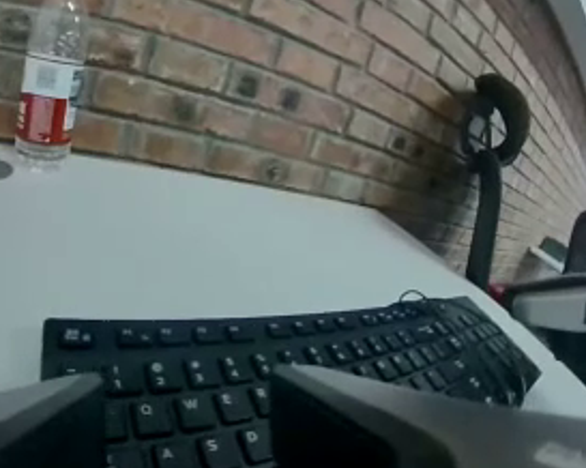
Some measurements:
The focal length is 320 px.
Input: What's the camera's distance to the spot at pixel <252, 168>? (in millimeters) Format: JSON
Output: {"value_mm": 522}
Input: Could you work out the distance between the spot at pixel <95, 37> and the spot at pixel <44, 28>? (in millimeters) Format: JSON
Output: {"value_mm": 96}
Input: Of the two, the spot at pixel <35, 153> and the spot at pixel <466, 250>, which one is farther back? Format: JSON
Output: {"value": "spot at pixel <466, 250>"}
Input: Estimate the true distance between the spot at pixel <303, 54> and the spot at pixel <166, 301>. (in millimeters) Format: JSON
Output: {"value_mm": 426}
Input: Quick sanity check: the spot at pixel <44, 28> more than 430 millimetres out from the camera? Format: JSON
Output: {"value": false}
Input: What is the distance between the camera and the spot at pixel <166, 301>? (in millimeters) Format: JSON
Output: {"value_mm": 210}
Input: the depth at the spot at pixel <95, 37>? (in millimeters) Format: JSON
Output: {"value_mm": 300}
